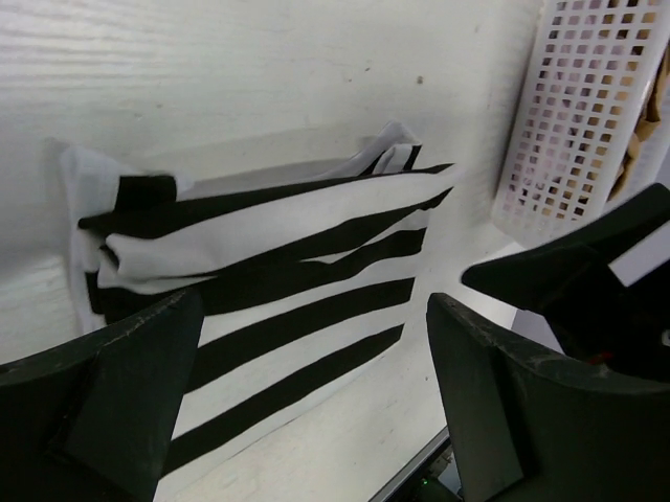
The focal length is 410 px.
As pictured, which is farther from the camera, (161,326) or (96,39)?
(96,39)

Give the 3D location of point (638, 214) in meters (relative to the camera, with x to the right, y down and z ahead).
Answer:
(0.174, -0.022, 0.228)

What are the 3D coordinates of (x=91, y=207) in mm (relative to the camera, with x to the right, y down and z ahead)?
(-85, -17, 147)

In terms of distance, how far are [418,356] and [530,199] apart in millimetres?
197

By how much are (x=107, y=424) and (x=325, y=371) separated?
0.234 m

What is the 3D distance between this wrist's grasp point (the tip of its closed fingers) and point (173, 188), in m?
0.075

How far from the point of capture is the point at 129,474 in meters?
0.099

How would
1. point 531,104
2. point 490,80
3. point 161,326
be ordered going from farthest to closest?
point 531,104 → point 490,80 → point 161,326

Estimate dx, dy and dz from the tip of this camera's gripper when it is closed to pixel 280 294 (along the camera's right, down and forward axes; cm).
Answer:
(-2.2, 0.6, 8.8)

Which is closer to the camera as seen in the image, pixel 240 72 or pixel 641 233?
pixel 240 72

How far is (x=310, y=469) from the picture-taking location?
0.369 metres

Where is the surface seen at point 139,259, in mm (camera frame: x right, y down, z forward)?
(-69, 2, 151)

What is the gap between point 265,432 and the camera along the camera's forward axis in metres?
0.289

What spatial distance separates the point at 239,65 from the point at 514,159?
0.308m

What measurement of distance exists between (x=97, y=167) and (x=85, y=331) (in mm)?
73

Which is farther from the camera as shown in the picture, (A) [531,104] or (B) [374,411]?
(B) [374,411]

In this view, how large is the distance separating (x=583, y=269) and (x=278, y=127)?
19.6 centimetres

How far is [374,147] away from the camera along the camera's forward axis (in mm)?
264

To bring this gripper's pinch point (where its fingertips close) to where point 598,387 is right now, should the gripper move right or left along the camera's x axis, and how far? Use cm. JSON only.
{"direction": "right", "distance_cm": 4.7}

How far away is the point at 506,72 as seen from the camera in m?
0.357

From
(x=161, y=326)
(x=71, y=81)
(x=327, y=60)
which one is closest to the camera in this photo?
(x=161, y=326)

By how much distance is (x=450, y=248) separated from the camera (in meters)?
0.405

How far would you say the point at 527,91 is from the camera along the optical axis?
1.232 ft

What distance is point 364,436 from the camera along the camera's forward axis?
0.427 m

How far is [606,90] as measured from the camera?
0.320 metres

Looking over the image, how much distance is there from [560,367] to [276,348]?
0.655 ft

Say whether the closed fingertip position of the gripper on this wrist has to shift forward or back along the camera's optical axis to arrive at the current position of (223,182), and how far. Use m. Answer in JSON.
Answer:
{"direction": "forward", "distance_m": 0.049}
